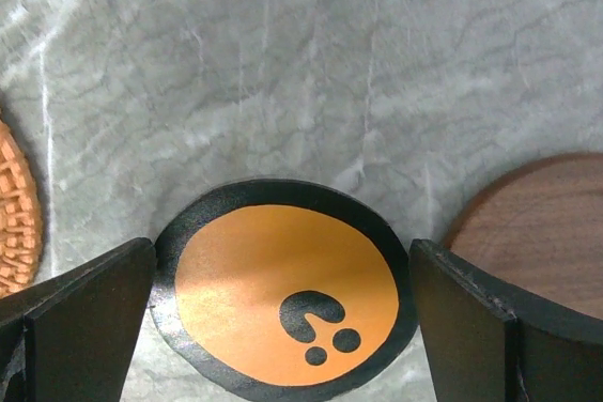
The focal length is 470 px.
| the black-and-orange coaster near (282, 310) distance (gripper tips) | 2.2 cm |
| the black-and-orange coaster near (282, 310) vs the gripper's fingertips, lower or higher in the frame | lower |
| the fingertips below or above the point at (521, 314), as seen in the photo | above |
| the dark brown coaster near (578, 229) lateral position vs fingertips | right: 9.5 cm |
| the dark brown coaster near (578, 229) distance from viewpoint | 14.7 cm |
